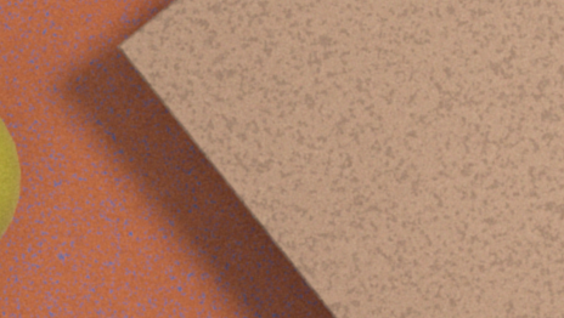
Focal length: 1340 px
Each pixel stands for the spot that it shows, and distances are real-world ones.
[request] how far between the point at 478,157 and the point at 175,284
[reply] 12.1 centimetres
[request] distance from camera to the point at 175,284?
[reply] 48.6 centimetres
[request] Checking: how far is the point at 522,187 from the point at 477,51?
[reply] 4.7 centimetres
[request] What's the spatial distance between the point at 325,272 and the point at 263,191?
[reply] 3.4 centimetres
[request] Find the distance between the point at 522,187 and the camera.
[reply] 44.6 centimetres
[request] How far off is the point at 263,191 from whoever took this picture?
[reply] 44.3 centimetres
